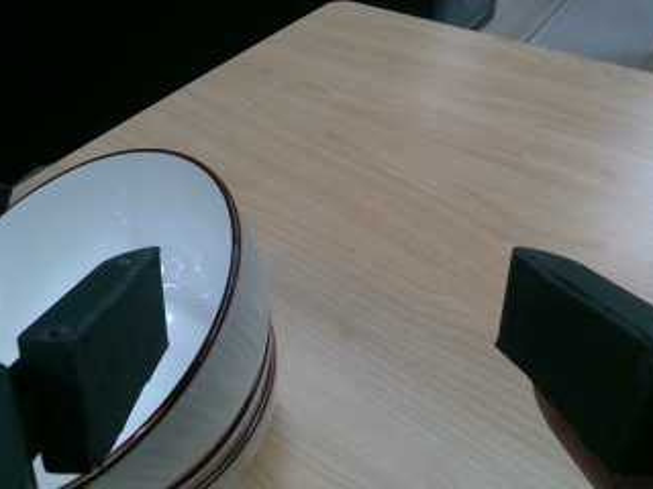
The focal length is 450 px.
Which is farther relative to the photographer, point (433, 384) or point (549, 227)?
point (549, 227)

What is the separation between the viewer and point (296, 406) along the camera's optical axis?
0.223 meters

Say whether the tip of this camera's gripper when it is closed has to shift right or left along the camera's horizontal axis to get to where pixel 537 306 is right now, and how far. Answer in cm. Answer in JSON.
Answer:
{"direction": "right", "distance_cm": 3.8}

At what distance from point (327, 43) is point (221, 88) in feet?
0.449

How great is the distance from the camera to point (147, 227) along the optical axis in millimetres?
175

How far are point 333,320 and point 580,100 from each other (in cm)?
31.5

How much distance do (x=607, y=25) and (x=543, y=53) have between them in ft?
6.306

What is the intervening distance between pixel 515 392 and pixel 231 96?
343 millimetres

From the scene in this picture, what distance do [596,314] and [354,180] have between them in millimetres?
273

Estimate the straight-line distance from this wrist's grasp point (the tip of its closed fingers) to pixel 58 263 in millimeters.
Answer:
124

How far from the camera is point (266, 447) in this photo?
0.210 metres

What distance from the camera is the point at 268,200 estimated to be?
322 millimetres

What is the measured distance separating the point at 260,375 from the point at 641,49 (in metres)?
2.199

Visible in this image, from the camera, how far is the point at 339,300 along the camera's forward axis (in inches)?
10.43

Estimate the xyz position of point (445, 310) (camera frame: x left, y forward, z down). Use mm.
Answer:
(-68, 260, 38)

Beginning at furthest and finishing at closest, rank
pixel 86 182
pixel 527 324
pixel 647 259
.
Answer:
pixel 647 259
pixel 86 182
pixel 527 324

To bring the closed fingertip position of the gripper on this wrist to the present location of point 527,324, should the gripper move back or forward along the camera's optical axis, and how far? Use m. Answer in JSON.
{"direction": "back", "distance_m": 0.025}

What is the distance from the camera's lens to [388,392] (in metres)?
0.228

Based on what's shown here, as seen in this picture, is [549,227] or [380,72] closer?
[549,227]

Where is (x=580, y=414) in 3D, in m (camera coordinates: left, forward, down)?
(-0.042, 0.076, 0.028)

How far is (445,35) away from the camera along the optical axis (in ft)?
1.624

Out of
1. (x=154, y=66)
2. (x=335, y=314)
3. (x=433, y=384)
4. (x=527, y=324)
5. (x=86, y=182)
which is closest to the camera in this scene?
(x=527, y=324)

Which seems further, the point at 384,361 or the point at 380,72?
the point at 380,72

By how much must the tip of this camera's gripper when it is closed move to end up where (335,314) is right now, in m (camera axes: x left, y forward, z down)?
(-0.004, 0.146, 0.034)

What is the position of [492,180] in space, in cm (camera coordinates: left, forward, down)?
(-12.2, 33.5, -4.7)

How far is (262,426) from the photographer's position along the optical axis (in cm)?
16.4

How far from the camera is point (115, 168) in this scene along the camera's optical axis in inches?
6.37
